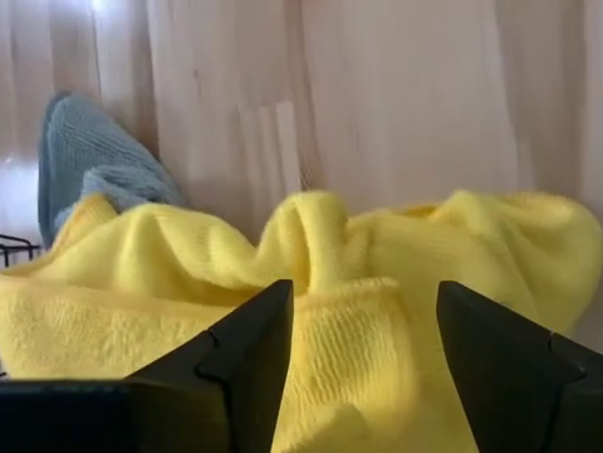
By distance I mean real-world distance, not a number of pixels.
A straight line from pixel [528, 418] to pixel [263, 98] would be 19 cm long.
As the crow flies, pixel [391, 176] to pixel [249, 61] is 10 cm.
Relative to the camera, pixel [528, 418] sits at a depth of 6 cm.
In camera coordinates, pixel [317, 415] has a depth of 13 cm.
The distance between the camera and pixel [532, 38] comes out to 16 cm.
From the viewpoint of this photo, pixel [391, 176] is 18 cm away.
